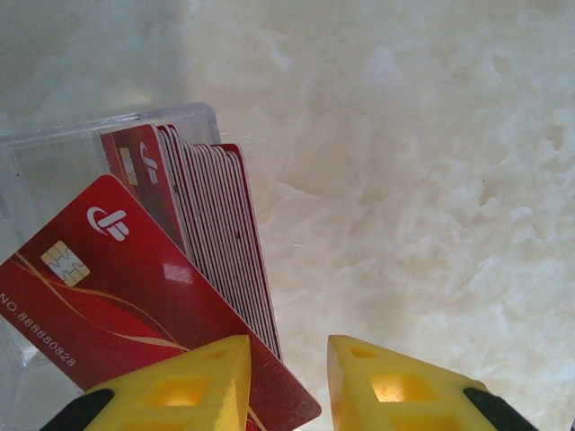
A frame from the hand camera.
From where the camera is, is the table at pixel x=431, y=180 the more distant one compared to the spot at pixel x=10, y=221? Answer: Yes
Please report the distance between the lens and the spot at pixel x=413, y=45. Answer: 16.5 cm
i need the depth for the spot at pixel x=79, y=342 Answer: 9.6 cm
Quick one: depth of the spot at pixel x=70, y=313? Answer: 9.3 cm
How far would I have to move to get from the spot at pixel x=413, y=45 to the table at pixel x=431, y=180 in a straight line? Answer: 6.7 cm
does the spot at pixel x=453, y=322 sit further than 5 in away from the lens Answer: Yes
